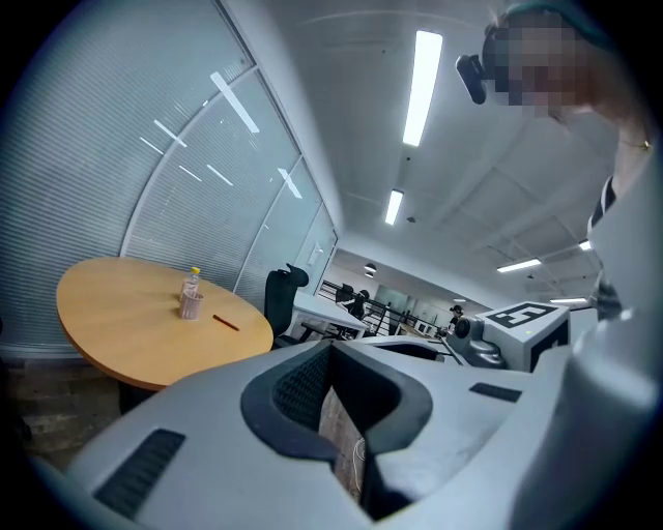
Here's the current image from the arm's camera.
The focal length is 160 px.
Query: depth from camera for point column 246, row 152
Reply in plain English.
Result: Point column 246, row 152 has a depth from the camera of 1.06 m.
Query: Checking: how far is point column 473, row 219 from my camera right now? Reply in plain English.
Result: Point column 473, row 219 is at a depth of 2.76 m.
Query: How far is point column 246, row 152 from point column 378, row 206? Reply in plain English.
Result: Taking depth into account, point column 246, row 152 and point column 378, row 206 are 3.43 m apart.
